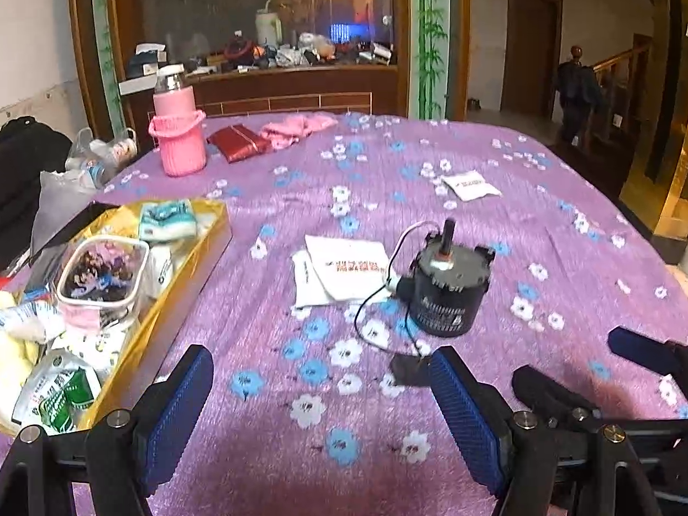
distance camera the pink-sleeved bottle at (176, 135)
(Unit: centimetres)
47.4 centimetres

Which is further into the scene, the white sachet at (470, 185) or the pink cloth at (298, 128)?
the pink cloth

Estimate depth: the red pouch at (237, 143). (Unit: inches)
22.8 inches

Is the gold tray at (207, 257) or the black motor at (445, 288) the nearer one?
the black motor

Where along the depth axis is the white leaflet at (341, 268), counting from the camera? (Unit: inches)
11.4 inches

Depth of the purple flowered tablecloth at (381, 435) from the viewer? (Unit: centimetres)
18.5 centimetres

